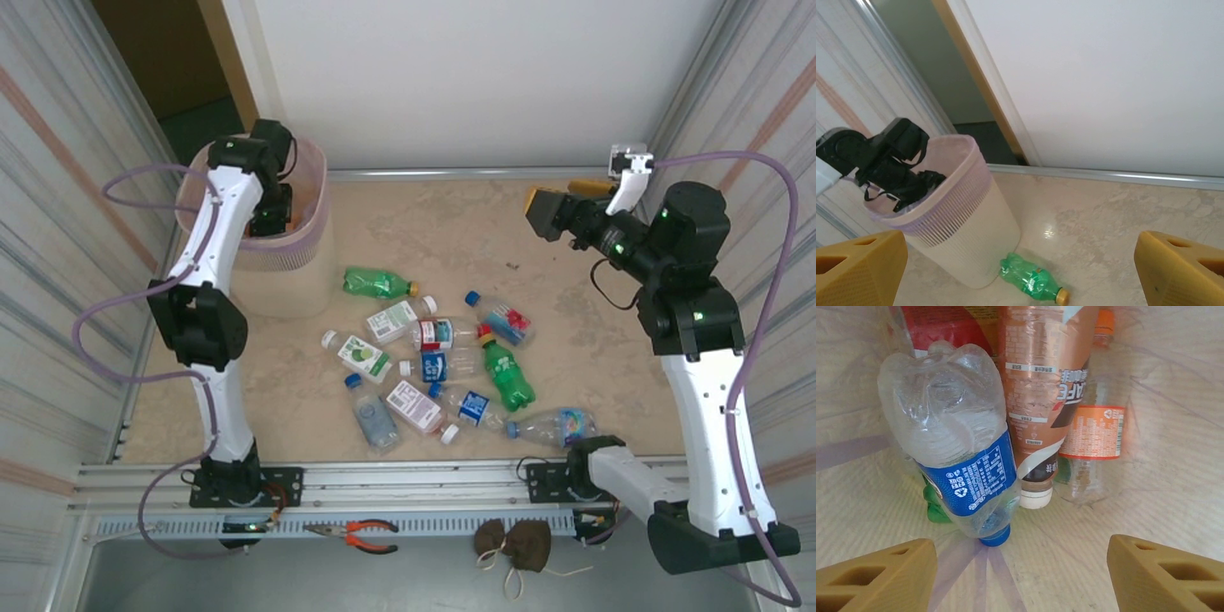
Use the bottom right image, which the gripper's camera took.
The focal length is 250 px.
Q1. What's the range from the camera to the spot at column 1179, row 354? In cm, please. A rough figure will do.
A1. Around 16 cm.

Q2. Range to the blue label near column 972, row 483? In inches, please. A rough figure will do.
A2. I'd estimate 5 in.

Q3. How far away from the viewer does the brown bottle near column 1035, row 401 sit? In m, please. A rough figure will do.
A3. Roughly 0.15 m.

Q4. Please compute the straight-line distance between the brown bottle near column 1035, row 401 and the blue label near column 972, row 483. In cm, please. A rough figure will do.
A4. Around 6 cm.

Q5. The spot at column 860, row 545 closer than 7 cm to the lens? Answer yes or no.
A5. No.

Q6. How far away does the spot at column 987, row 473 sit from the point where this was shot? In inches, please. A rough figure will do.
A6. Roughly 5 in.

